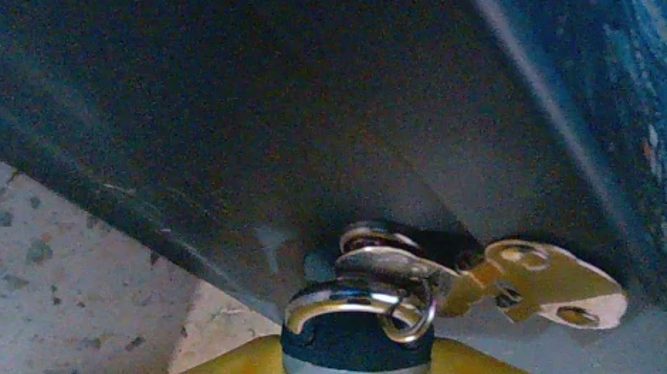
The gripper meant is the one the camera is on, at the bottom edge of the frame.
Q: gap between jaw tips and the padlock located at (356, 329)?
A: Roughly 13 millimeters
